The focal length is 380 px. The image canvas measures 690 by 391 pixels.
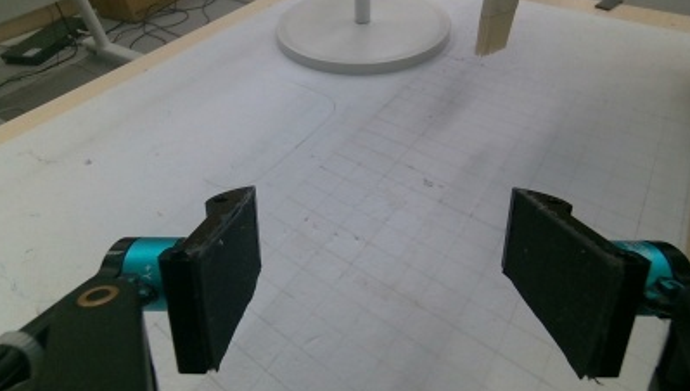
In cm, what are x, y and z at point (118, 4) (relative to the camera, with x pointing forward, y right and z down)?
(188.3, -114.9, -96.9)

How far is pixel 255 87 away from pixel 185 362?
34.8cm

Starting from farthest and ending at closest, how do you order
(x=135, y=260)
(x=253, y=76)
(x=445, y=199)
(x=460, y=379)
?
(x=253, y=76) → (x=445, y=199) → (x=460, y=379) → (x=135, y=260)

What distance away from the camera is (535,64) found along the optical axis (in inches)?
15.31

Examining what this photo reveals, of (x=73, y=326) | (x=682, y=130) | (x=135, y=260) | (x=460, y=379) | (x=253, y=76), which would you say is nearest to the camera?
(x=73, y=326)

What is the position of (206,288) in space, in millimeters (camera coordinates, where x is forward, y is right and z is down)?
(70, -26, 17)

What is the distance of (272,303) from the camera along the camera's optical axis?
0.734ft

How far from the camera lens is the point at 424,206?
0.268 m

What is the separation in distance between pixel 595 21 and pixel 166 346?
21.90 inches

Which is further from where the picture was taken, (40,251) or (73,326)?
(40,251)

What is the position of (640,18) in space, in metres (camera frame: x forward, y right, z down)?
(0.465, 0.371, -0.222)

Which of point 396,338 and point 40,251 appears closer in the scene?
point 396,338

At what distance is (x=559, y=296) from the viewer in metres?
0.080

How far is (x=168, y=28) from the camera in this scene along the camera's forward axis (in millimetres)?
1847

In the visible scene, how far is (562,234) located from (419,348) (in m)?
0.144

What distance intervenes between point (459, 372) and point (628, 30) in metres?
0.461

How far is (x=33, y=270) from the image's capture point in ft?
0.810

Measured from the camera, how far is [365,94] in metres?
0.364

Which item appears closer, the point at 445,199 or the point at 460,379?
the point at 460,379

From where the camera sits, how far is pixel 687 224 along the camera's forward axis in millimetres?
249

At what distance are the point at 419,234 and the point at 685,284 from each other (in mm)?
185

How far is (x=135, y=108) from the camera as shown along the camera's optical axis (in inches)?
14.46

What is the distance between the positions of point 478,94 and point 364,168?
14.8cm
